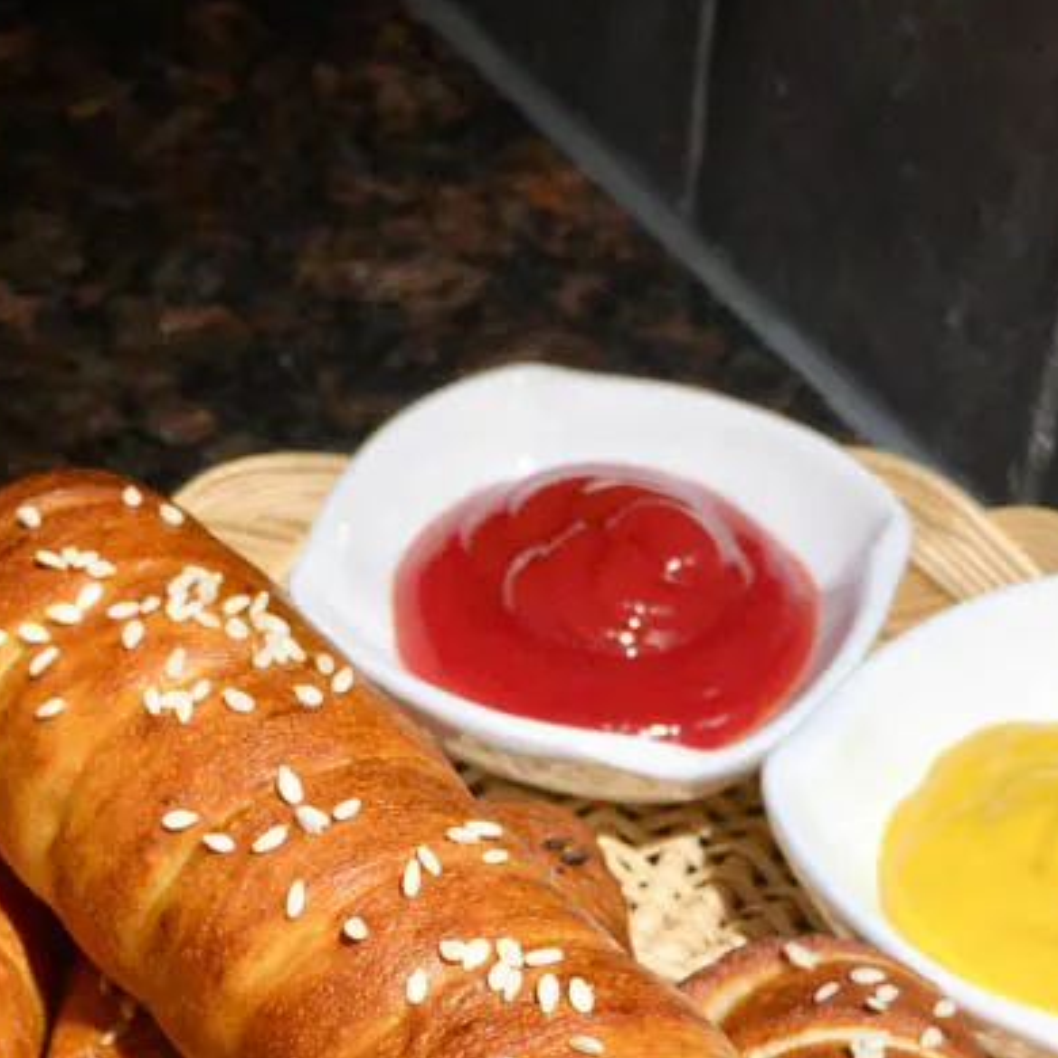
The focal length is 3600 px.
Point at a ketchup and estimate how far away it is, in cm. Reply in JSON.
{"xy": [611, 603], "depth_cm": 51.0}
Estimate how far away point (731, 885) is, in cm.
52.6
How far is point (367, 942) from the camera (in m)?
0.43
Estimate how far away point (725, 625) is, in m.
0.51
